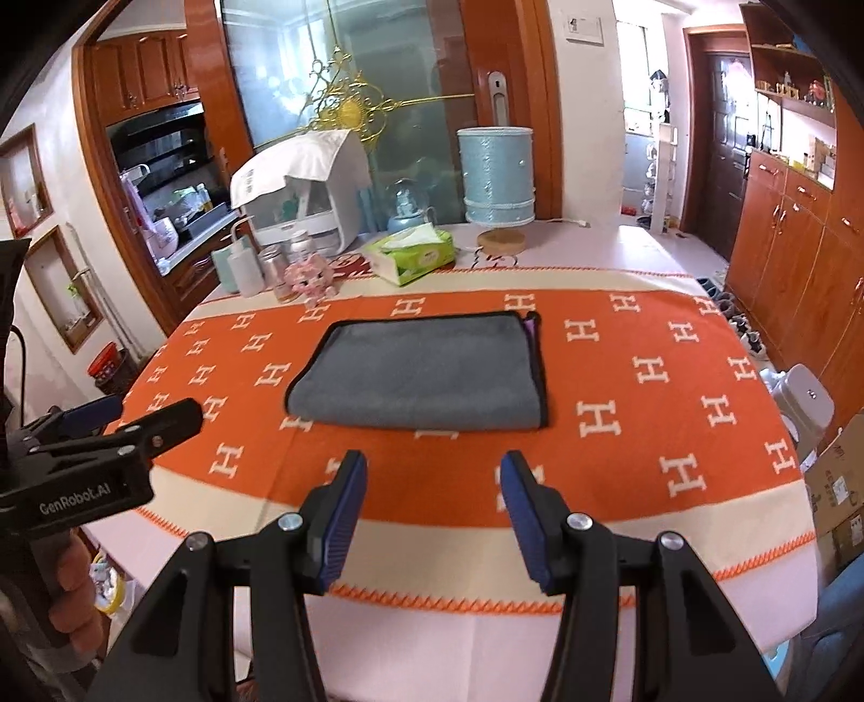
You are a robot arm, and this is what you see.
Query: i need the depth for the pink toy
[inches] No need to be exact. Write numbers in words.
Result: Twenty-one inches
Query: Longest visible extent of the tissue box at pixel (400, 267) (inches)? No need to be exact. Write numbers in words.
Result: Six inches
